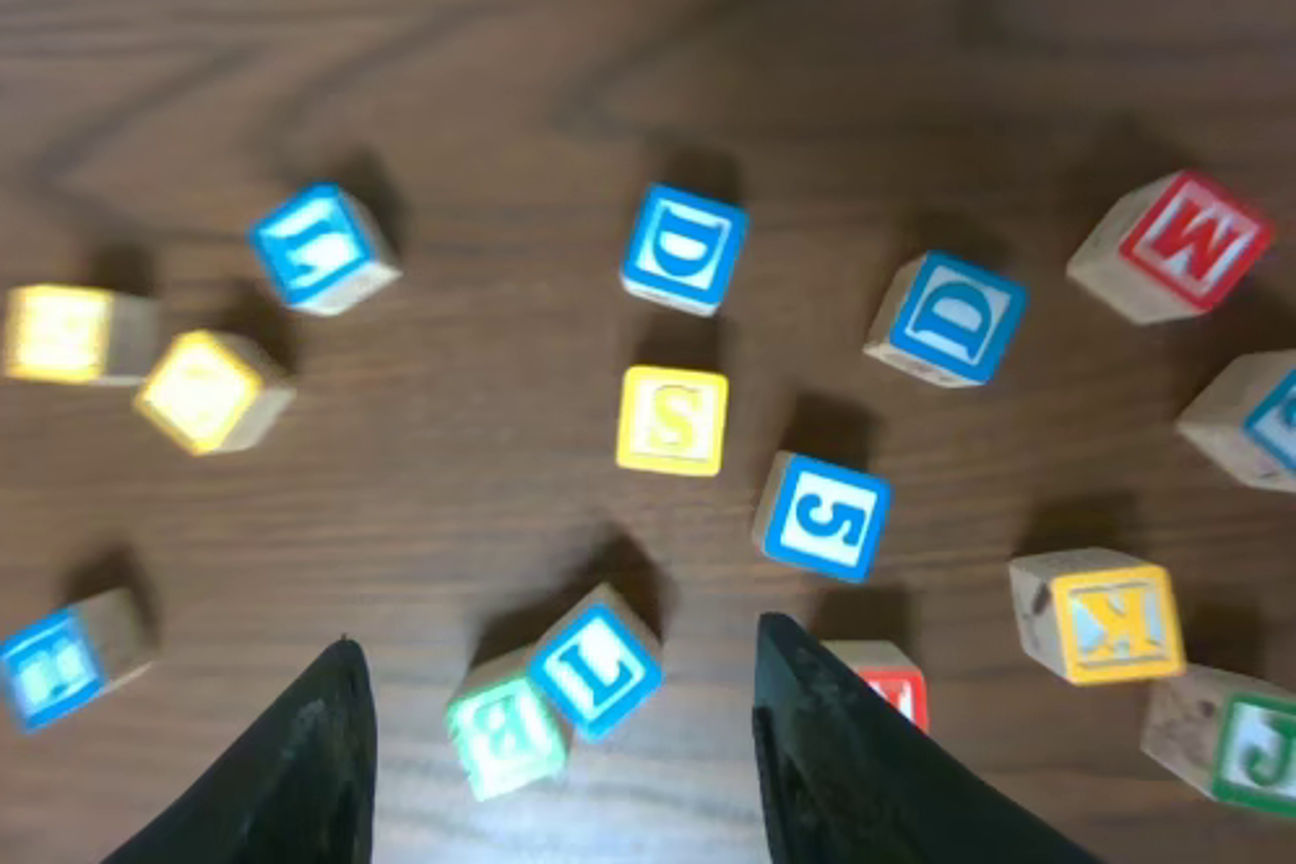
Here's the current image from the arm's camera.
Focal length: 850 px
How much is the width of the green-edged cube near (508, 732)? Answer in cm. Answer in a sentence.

The width across the green-edged cube near (508, 732) works out to 3.0 centimeters.

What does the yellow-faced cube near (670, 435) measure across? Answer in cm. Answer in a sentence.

Measured across, the yellow-faced cube near (670, 435) comes to 3.0 centimeters.

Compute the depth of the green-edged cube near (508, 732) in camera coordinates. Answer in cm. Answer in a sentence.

The green-edged cube near (508, 732) lies at roughly 25.4 centimeters from the camera.

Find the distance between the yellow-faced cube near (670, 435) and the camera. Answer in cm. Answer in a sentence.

From the viewpoint of this photo, the yellow-faced cube near (670, 435) is 25.1 centimeters away.

